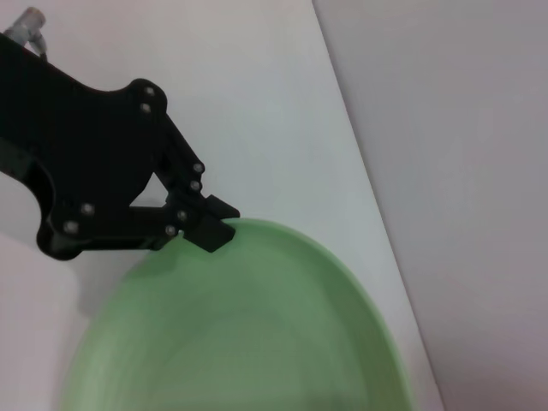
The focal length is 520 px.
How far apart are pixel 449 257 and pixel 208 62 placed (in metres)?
0.288

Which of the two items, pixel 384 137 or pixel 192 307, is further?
pixel 384 137

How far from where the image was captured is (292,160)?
0.484 metres

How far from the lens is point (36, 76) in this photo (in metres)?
0.194

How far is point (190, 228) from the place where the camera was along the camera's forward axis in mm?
222

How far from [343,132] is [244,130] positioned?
12.7cm

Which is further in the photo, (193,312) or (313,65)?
(313,65)

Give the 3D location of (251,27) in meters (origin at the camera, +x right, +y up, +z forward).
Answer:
(-0.029, 0.180, 0.525)

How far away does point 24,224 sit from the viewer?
33.0cm

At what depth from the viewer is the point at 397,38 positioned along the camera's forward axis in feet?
1.701

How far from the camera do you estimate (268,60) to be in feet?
1.705

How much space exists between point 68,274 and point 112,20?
8.66 inches

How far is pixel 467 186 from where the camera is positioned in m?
0.470

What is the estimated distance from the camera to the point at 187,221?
219mm

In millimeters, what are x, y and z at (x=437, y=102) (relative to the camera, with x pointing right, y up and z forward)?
(148, 97, 487)

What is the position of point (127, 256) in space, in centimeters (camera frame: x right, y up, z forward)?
(-10.5, -3.4, 35.8)

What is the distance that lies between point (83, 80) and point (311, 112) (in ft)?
0.732

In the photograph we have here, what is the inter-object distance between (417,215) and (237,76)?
22.2 cm

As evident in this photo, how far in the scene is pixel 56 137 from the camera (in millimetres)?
190

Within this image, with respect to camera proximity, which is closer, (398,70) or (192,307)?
(192,307)

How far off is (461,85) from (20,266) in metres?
0.380
